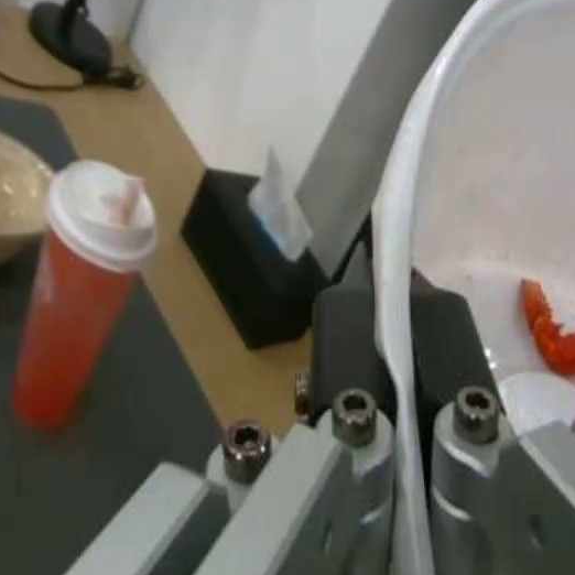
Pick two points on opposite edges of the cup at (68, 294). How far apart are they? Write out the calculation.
Actual span ~ 7.1 cm
Endpoints: (32, 288), (122, 304)
Span in pixels = sqrt((122 - 32)**2 + (304 - 288)**2) = 91 px
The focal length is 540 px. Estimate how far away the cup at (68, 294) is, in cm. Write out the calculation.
Distance = focal length * actual span / span in pixels = 540 * 7.1 / 91 = 42.1 cm
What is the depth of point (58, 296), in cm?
42.3
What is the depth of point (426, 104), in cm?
13.1
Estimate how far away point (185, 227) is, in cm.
82.6
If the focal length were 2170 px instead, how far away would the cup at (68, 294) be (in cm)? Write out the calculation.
Distance = focal length * actual span / span in pixels = 2170 * 7.1 / 91 = 169.3 cm
